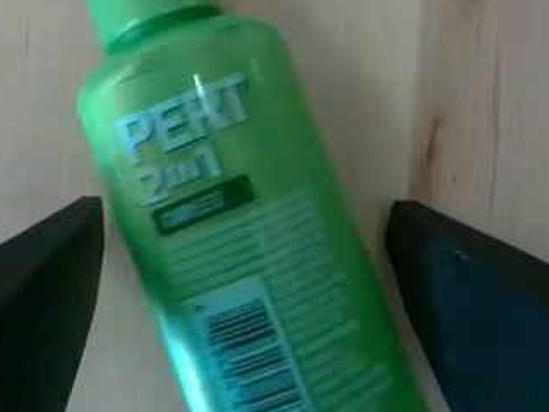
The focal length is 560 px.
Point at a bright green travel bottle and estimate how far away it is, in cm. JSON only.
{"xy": [227, 201], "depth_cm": 7.9}
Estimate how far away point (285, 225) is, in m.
0.079
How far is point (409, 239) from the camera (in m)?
0.096
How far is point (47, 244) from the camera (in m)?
0.084
